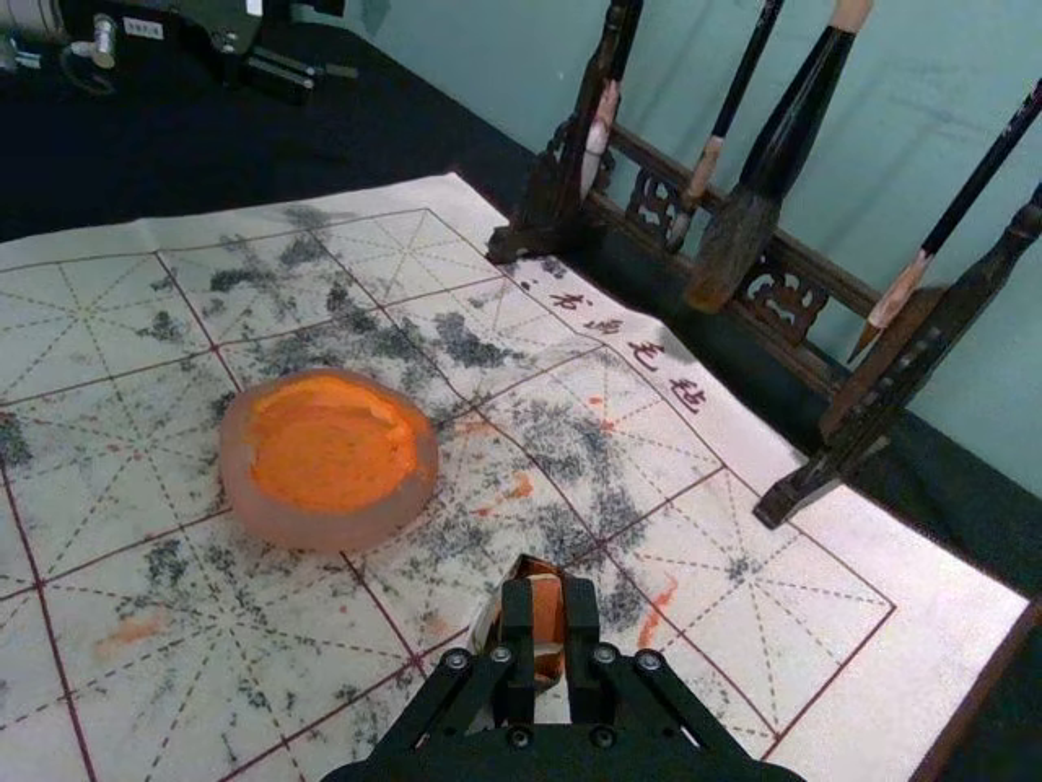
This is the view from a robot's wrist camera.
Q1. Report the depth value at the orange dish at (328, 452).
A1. about 28.3 centimetres

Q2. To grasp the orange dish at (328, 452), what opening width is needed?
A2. about 9.2 centimetres

